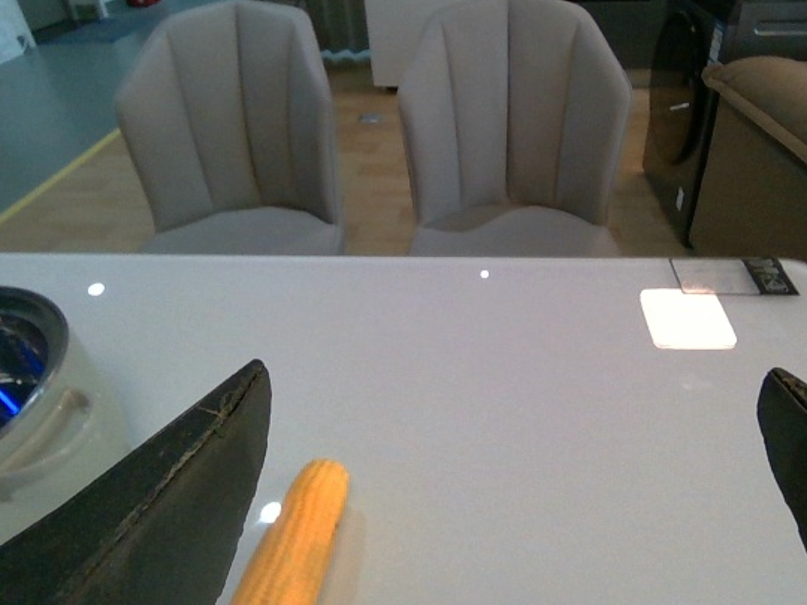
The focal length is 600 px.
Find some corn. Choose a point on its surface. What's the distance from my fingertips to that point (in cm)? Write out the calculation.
Where the fingertips would meet: at (512, 387), depth: about 10.0 cm
Corn: at (283, 574), depth: about 37.1 cm
Forward = object depth - fingertip depth = 37.1 - 10.0 = 27.1 cm
Right of the fingertips: about -12.2 cm
Down from the fingertips: about 17.9 cm
Distance = sqrt(forward^2 + right^2 + down^2) = sqrt(27.1^2 + (-12.2)^2 + 17.9^2) = 34.7 cm
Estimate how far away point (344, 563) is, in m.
0.42
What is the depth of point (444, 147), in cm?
124.5
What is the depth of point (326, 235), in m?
1.30
